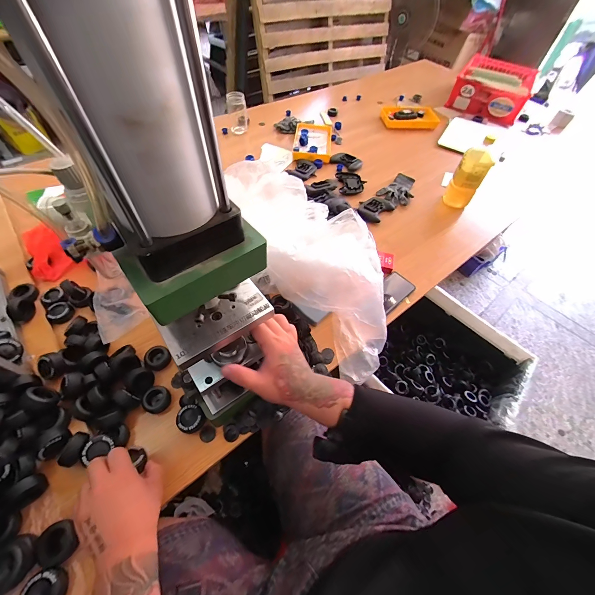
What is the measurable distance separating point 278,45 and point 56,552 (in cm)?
255.8

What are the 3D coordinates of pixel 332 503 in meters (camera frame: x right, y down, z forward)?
(0.064, 0.371, 0.499)

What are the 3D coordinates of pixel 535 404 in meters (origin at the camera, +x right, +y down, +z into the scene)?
(1.095, 0.494, 1.273)

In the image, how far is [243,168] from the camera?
0.65 m

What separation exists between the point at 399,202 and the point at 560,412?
123.4cm

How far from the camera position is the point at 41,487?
429 millimetres

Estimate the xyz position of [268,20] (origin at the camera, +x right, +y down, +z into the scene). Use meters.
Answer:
(-0.188, -1.770, 1.762)

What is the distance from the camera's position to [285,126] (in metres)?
1.21

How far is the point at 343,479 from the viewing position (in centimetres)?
52.0

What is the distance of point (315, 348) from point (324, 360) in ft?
0.11

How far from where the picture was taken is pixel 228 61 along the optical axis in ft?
7.05

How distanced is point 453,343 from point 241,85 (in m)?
2.34

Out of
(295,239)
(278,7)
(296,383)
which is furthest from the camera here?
(278,7)

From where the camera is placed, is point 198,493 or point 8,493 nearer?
point 8,493

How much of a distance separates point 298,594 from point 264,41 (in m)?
2.54

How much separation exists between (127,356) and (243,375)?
1.021 ft

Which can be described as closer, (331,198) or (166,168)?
(166,168)

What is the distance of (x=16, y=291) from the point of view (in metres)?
0.62

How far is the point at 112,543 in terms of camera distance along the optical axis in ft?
1.09

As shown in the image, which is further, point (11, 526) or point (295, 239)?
point (295, 239)

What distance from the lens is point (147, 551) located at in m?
0.34

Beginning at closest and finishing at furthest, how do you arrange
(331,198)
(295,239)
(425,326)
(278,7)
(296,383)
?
(296,383)
(295,239)
(331,198)
(425,326)
(278,7)

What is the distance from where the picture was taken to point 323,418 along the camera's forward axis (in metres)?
0.39
